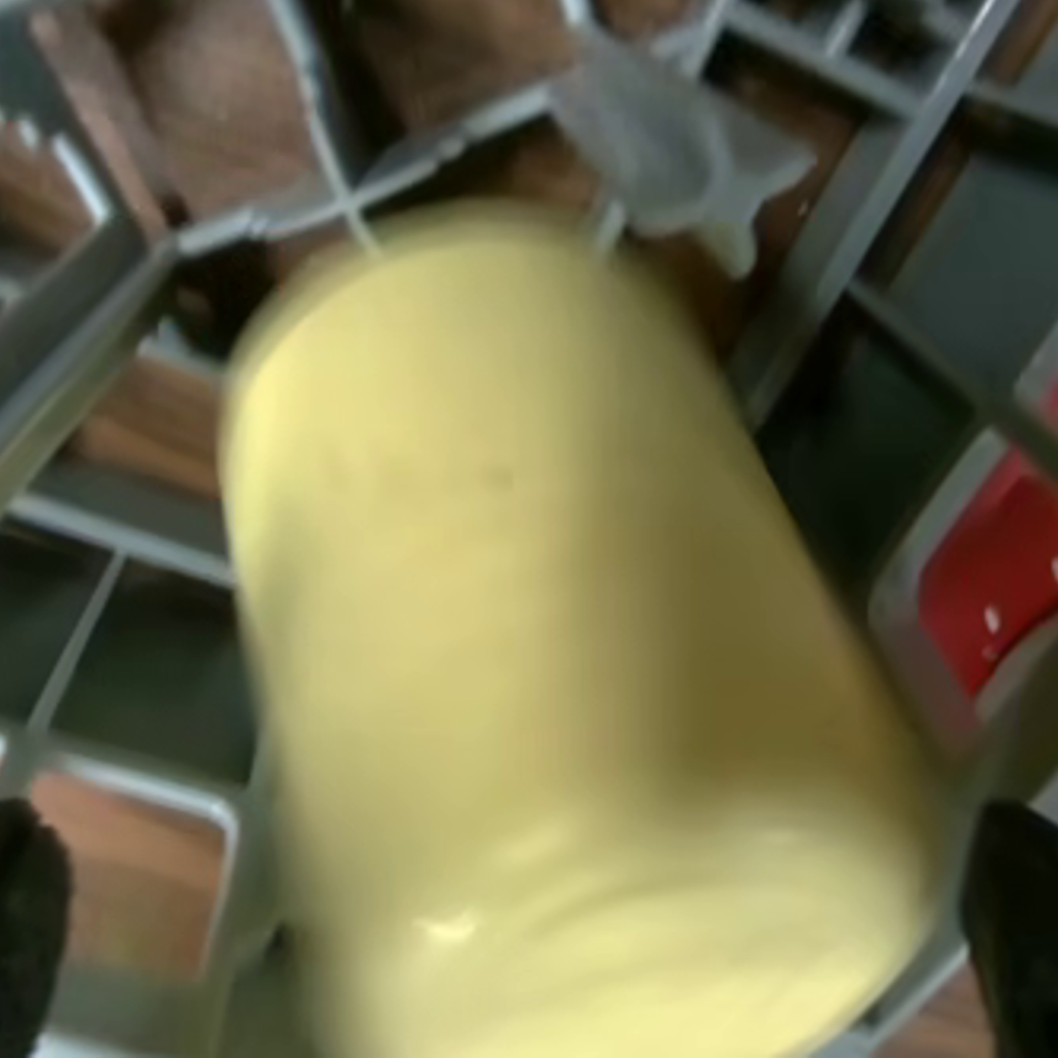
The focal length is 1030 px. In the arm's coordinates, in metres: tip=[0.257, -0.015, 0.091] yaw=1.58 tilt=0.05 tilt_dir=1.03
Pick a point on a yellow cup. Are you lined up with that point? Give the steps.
Yellow cup: pixel (609, 815)
Spot straight below the gripper: (505, 855)
Offset right in the image ≈ 0.007 m
Offset up in the image ≈ 0.017 m
Image right, in the arm's axes = (cos(yaw), sin(yaw)) = (cos(1.58), sin(1.58)) = (-0.009, 1.000)
Image up, in the arm's axes = (-sin(yaw), cos(yaw)) = (-1.000, -0.009)
Move = offset right * image right + offset up * image up = 0.007 * (-0.009, 1.000) + 0.017 * (-1.000, -0.009) = (-0.017, 0.007) m
New position = tip + move = (0.257, -0.015) + (-0.017, 0.007) = (0.240, -0.008) m
Distance to move = sqrt((-0.017)^2 + 0.007^2) = 0.018 m
Lined up (within 0.02 m)? 0.018 < 0.02, so yes
